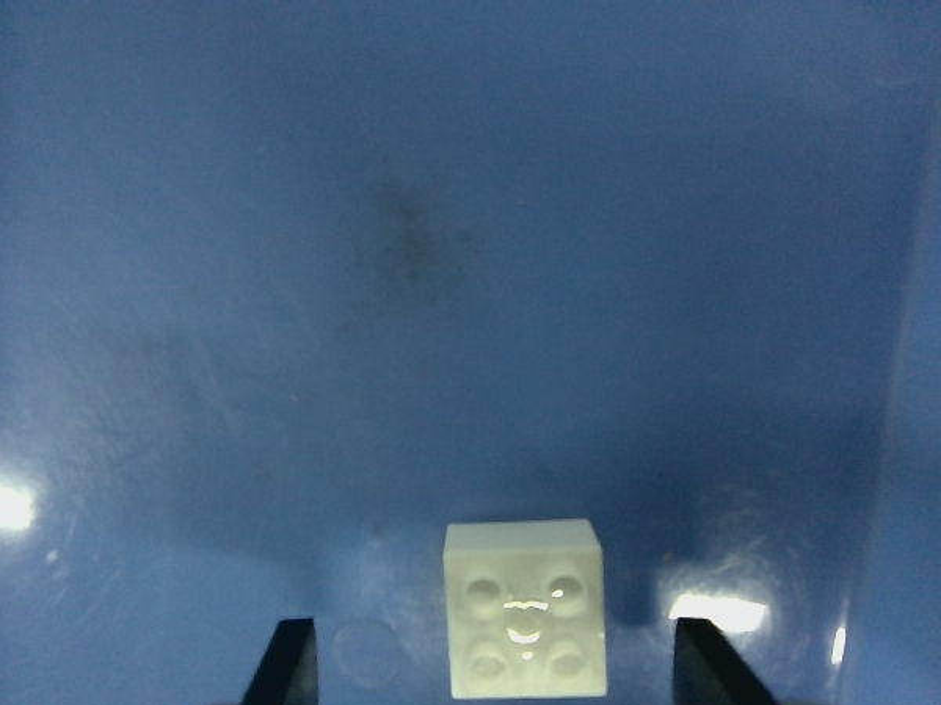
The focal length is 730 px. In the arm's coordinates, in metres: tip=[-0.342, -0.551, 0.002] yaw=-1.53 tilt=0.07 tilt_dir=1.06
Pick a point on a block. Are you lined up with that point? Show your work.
Block: at (526, 607)
Where the gripper would land: (499, 639)
Gap right in the picture ≈ 0.005 m
Gap up in the picture ≈ 0.012 m
Picture right, in the arm's axes = (cos(yaw), sin(yaw)) = (cos(-1.53), sin(-1.53)) = (0.041, -0.999)
Picture up, in the arm's axes = (-sin(yaw), cos(yaw)) = (0.999, 0.041)
Move = gap right × picture right + gap up × picture up = 0.005 × (0.041, -0.999) + 0.012 × (0.999, 0.041) = (0.012, -0.005) m
Goal = tip + move = (-0.342, -0.551) + (0.012, -0.005) = (-0.330, -0.556) m
Length of the move = √(0.012² + (-0.005)²) = 0.013 m
Lined up (within 0.02 m)? 0.013 < 0.02, so yes
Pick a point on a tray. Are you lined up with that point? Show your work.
Tray: at (408, 235)
Where the gripper would land: (499, 639)
Gap right in the picture ≈ -0.018 m
Gap up in the picture ≈ 0.090 m
Picture right, in the arm's axes = (cos(yaw), sin(yaw)) = (cos(-1.53), sin(-1.53)) = (0.041, -0.999)
Picture up, in the arm's axes = (-sin(yaw), cos(yaw)) = (0.999, 0.041)
Move = gap right × picture right + gap up × picture up = -0.018 × (0.041, -0.999) + 0.090 × (0.999, 0.041) = (0.089, 0.022) m
Goal = tip + move = (-0.342, -0.551) + (0.089, 0.022) = (-0.253, -0.529) m
Length of the move = √(0.089² + 0.022²) = 0.092 m
Lined up (within 0.02 m)? 0.092 ≥ 0.02, so no
